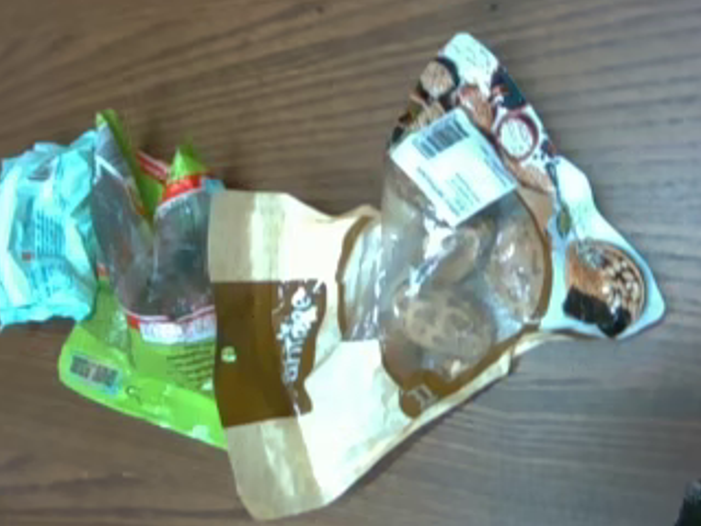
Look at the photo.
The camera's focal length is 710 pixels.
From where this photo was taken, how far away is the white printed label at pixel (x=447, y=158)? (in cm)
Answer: 31.4 centimetres
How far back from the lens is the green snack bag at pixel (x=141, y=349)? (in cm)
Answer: 38.4 centimetres
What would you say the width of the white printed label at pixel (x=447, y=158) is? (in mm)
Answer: 36 millimetres
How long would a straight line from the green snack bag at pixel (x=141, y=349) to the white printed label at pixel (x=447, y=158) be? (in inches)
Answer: 7.6 inches
